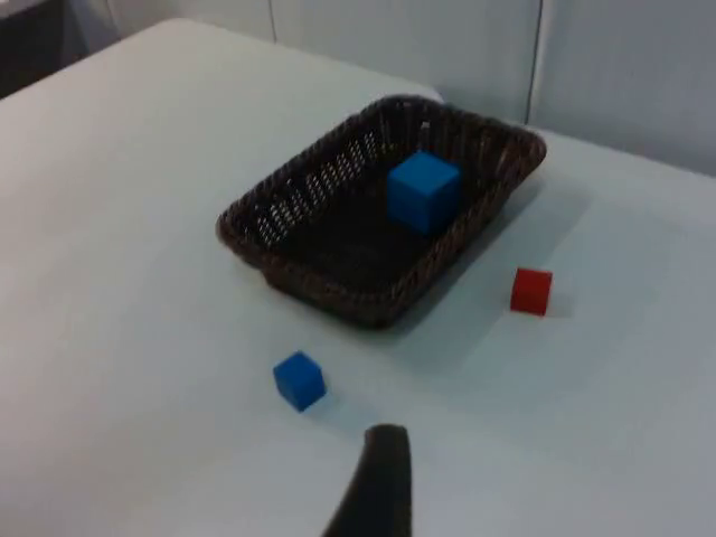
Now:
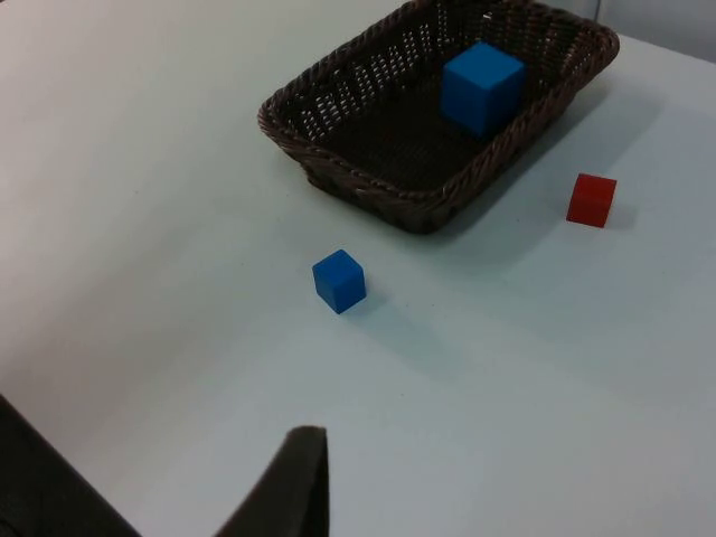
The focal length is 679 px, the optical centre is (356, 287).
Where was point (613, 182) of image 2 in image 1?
[549, 275]
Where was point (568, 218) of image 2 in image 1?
[511, 308]
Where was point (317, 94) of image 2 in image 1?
[271, 203]
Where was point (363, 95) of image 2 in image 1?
[314, 200]
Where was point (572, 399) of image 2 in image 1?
[524, 487]
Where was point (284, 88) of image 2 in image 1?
[239, 200]
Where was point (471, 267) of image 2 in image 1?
[424, 361]
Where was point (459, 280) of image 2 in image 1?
[413, 373]
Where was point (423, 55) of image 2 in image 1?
[369, 160]
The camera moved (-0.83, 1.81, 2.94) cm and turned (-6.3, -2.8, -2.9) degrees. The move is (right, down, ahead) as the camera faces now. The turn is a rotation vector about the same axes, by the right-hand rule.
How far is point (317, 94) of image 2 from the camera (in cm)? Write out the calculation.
In image 1: (271, 203)
Lens distortion: small
Corrected for the turn = (271, 203) rotated by (6.3, 2.8, 2.9) degrees = (309, 123)
Shift in y = 123 − 94 = 29 px
Pixels from centre = 123 − 287 = -164 px
Depth = (focal length × move down − pixels from centre × move ahead) / shift = (679 × 1.81 − (-164) × 2.94) / 29 = (1228.99 − (-482.16)) / 29 = 1711.15 / 29 = 59.0 cm
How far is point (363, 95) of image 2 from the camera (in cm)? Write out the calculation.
In image 1: (314, 200)
Lens distortion: small
Corrected for the turn = (314, 200) rotated by (6.3, 2.8, 2.9) degrees = (353, 122)
Shift in y = 122 − 95 = 27 px
Pixels from centre = 122 − 287 = -165 px
Depth = (focal length × move down − pixels from centre × move ahead) / shift = (679 × 1.81 − (-165) × 2.94) / 27 = (1228.99 − (-485.1)) / 27 = 1714.09 / 27 = 63.5 cm
